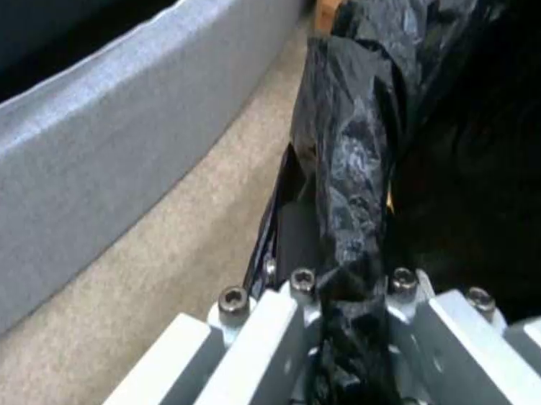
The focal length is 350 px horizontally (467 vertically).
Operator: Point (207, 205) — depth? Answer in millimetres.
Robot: 534 mm from the camera.
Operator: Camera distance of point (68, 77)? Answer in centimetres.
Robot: About 38.7 cm.
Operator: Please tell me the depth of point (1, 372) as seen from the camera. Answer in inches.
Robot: Roughly 16.3 in.
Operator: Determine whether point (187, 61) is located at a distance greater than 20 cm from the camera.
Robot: Yes.
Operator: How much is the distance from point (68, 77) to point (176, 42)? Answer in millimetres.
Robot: I get 124 mm.
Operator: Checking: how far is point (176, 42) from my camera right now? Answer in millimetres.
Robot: I'd say 445 mm.
